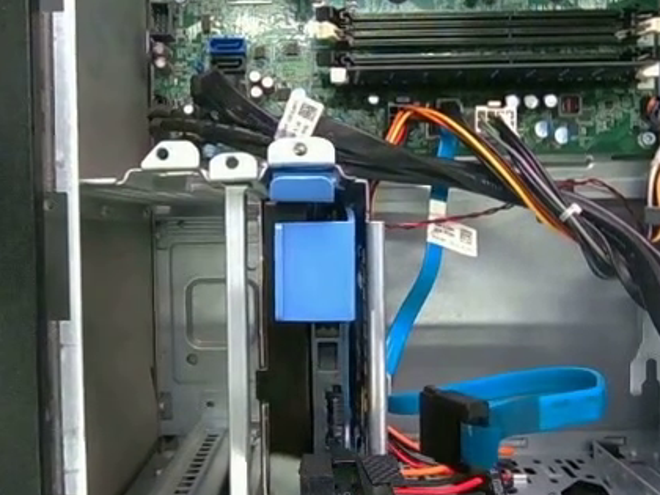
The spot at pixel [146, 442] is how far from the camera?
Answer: roughly 28.2 centimetres
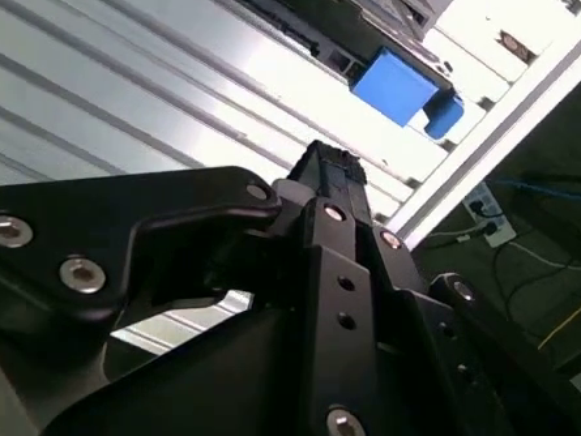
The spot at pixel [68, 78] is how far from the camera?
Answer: roughly 36.1 centimetres
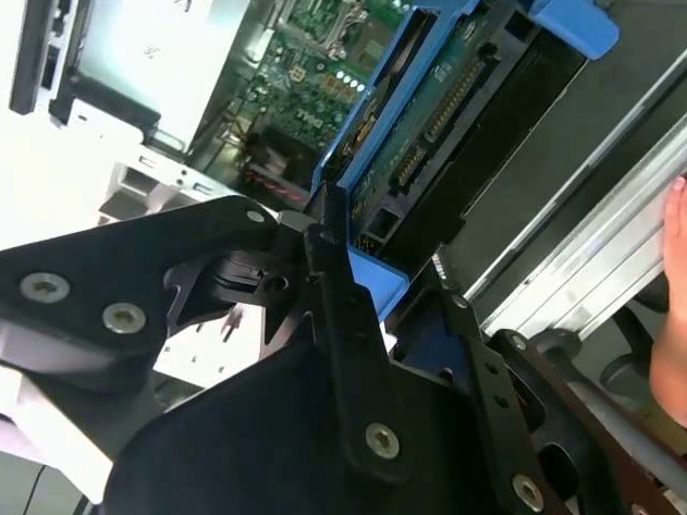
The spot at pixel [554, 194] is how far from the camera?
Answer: roughly 30.1 centimetres
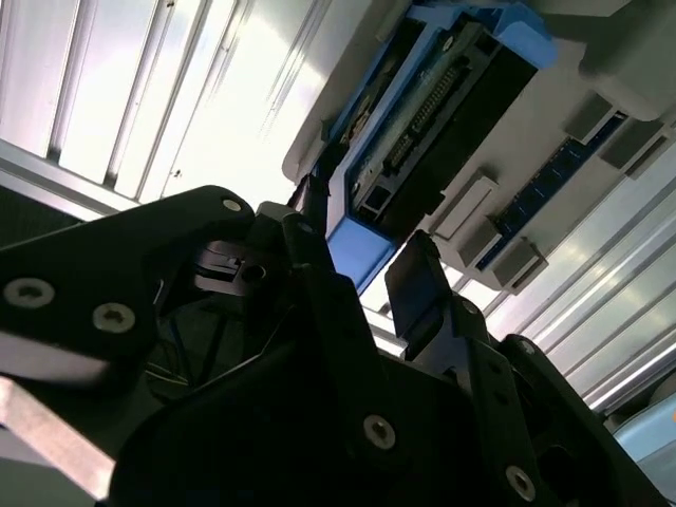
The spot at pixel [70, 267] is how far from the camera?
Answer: roughly 7.0 centimetres
